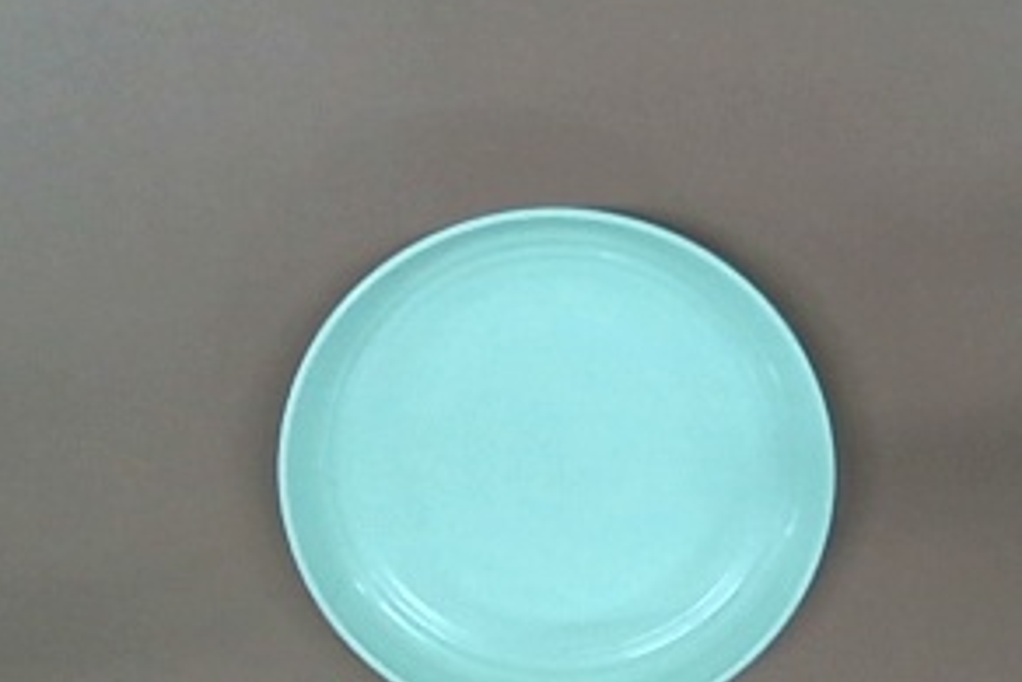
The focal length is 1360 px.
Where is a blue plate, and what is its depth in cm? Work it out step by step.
Location: (561, 477)
Endpoints: (281, 472), (834, 472)
Apparent span = 834 - 281 = 553 px
True span ~ 19.8 cm
Distance from the camera = focal length * true span / apparent span = 1360 * 19.8 / 553 = 48.7 cm
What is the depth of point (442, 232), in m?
0.459
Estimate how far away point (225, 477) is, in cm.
51.1
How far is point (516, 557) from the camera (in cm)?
51.4
